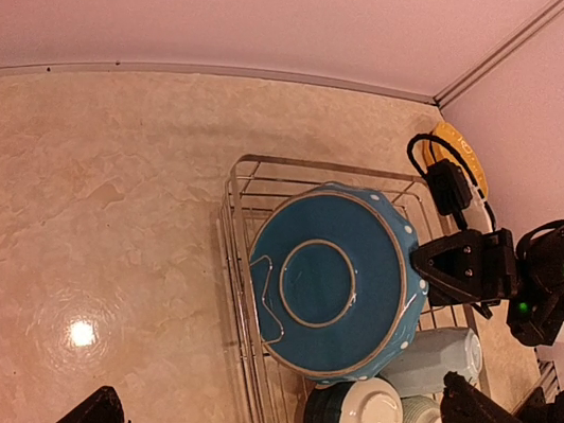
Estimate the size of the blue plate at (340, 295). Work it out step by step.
Physical span ≈ 17.9 cm
Edges: (323, 185), (354, 379)
Apparent span = √((354 - 323)² + (379 - 185)²) = 196 px
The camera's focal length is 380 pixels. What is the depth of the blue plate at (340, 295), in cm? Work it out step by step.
Distance from the camera = focal length × physical span / apparent span = 380 × 17.9 / 196 = 34.7 cm
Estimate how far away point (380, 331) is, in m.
0.291
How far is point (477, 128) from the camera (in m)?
0.843
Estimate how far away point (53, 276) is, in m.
0.331
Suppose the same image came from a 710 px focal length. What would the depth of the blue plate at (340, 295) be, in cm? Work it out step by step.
Distance from the camera = focal length × physical span / apparent span = 710 × 17.9 / 196 = 64.8 cm
